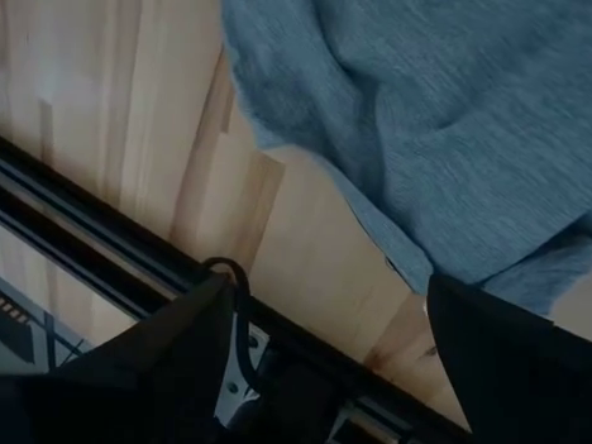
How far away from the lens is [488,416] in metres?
0.080

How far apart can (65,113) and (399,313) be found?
0.264m

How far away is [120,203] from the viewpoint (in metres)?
0.303

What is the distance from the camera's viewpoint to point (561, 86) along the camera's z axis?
156 millimetres

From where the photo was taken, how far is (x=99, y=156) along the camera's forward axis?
293 mm

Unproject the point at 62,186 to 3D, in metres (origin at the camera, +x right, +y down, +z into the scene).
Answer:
(-0.181, -0.028, 0.318)

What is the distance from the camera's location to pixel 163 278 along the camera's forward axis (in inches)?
11.29

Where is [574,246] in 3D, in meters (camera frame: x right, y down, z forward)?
(0.119, 0.010, 0.172)

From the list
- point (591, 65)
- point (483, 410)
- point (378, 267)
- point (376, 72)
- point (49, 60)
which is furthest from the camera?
point (49, 60)

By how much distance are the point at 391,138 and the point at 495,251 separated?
73 mm

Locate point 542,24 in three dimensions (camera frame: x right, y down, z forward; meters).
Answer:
(0.092, -0.074, 0.151)

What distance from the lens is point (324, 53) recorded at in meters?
0.183

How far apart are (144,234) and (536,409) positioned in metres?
0.280

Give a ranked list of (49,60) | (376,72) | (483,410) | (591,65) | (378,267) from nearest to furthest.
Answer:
(483,410) → (591,65) → (376,72) → (378,267) → (49,60)

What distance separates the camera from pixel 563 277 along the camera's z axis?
0.590 feet

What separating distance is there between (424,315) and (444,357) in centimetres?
13.6

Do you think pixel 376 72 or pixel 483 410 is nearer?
pixel 483 410

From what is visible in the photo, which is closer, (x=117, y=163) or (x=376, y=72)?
(x=376, y=72)

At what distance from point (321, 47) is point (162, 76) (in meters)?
0.106

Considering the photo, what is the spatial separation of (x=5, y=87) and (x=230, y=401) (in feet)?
0.948

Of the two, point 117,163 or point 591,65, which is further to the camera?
point 117,163

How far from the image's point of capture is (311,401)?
23.4 centimetres

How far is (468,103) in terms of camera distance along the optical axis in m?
0.172
